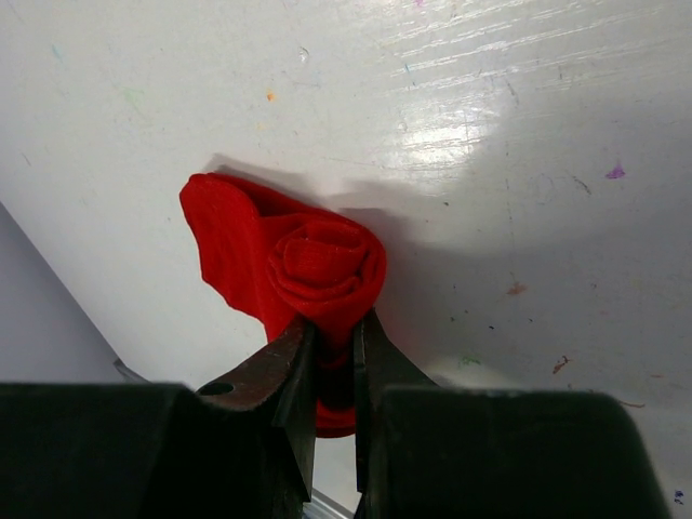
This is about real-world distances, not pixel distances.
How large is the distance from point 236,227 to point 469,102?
10.8 cm

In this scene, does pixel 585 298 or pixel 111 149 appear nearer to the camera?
pixel 585 298

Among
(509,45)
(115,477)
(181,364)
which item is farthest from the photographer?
(181,364)

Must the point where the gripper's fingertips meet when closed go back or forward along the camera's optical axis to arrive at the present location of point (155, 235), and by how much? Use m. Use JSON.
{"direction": "forward", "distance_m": 0.106}

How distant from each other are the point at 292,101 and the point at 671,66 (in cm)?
9.2

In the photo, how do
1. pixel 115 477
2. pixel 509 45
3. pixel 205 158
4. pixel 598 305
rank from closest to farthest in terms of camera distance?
pixel 115 477 → pixel 509 45 → pixel 598 305 → pixel 205 158

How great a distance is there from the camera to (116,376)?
2.146ft

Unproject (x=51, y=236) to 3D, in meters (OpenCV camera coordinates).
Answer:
(-0.315, -0.022, 0.436)

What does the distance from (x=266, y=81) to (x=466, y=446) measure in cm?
12.3

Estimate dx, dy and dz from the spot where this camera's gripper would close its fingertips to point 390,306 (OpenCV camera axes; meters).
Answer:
(0.018, -0.001, 0.005)

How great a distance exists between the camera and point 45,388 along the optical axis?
3.5cm

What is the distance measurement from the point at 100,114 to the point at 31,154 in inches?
6.28

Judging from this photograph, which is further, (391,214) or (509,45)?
(391,214)

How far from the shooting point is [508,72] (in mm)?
86

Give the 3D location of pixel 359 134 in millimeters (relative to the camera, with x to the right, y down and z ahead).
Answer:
(1, -34, 119)

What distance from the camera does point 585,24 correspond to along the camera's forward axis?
74 mm

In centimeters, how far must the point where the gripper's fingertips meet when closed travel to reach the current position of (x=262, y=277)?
3.1

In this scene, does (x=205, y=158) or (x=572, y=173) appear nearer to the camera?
(x=572, y=173)

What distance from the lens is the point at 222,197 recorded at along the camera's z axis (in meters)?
0.17

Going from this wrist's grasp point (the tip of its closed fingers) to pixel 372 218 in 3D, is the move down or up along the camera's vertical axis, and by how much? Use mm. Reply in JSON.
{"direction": "up", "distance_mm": 31}

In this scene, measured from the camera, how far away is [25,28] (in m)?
0.21

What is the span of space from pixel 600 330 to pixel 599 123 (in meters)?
0.05

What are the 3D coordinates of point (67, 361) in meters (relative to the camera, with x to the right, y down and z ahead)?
(-0.410, 0.149, 0.601)

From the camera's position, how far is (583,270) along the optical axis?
101 mm

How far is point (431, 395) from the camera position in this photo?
34 mm

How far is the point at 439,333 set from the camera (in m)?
0.15
